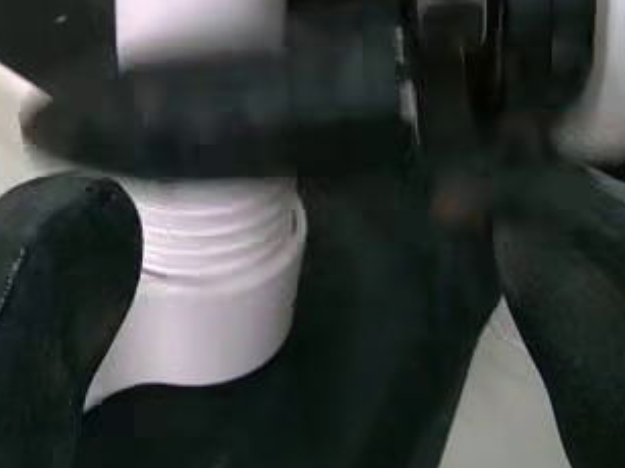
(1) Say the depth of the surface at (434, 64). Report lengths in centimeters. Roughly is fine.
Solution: About 14 cm.
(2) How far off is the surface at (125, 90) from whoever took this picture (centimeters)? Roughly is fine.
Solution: About 15 cm.
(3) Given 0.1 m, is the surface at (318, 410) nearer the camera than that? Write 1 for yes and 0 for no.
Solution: 0
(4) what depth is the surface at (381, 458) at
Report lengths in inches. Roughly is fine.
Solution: About 9 in.
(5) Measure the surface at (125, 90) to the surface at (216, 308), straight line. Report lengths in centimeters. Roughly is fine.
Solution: About 7 cm.
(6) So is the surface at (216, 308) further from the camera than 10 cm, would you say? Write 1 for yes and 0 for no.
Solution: 1
